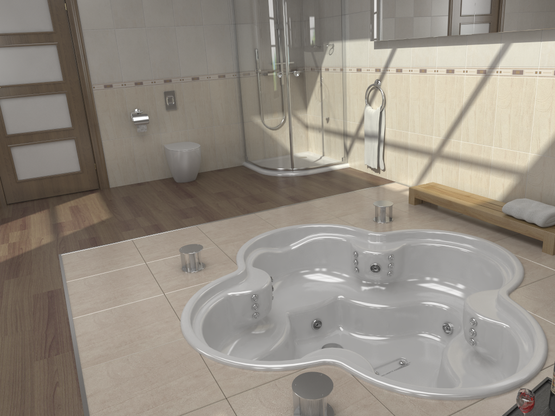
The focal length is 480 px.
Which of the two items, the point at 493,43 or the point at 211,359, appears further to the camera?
the point at 493,43

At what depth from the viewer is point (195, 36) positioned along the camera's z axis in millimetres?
5088

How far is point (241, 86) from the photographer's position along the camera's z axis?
5.37 m

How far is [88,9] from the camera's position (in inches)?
180

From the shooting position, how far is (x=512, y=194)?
3473 mm

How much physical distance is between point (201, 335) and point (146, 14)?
3.65 m

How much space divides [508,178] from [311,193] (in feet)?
5.46

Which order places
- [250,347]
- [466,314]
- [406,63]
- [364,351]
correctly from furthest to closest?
[406,63] → [364,351] → [250,347] → [466,314]

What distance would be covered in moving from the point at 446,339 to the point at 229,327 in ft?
4.77

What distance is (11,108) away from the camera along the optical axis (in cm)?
453

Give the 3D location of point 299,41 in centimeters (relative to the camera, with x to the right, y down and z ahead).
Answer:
(21, -163, 471)

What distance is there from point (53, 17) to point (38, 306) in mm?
3035

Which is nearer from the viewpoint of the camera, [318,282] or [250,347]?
[250,347]

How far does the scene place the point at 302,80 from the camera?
4.83 meters

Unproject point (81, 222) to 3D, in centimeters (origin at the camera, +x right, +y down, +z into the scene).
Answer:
(-166, 12, 406)

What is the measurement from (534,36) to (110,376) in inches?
125

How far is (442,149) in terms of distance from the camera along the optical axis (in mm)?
4008

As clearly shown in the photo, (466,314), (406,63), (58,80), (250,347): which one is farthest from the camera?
(58,80)

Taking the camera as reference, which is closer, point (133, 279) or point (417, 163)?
point (133, 279)

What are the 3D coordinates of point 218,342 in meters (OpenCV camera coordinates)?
(-0.34, 0.77, 2.77)

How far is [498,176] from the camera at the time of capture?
3557 millimetres

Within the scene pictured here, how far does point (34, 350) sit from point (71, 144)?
9.94 ft

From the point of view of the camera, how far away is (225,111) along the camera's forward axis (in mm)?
5446
